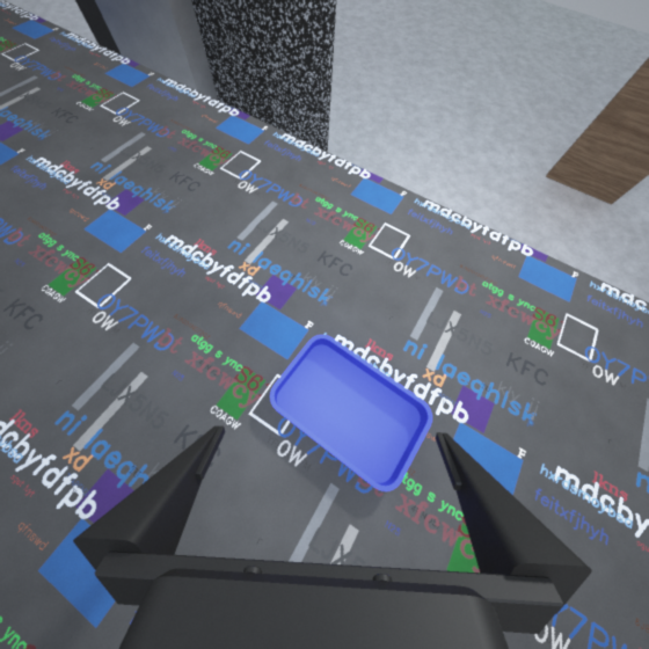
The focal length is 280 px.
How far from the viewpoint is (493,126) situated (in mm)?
1889

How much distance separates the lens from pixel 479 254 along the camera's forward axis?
0.907 feet

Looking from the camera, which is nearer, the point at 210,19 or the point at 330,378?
the point at 330,378

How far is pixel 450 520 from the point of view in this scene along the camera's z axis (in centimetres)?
18.6

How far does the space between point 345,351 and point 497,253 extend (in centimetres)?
19.3

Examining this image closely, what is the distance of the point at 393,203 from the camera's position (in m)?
0.298

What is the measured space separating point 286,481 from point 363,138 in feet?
6.771

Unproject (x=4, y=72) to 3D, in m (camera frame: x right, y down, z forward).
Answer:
(-0.409, -0.322, 0.356)

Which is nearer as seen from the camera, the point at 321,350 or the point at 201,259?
the point at 321,350

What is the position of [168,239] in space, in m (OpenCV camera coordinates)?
(-0.149, -0.081, 0.266)

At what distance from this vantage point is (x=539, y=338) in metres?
0.243

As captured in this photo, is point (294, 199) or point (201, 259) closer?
point (201, 259)

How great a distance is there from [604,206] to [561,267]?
6.746ft

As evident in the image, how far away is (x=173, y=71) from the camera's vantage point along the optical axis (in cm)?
109.4

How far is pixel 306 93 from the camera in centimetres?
122.9

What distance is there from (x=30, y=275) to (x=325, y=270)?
0.846ft

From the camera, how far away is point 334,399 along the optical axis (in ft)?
0.693
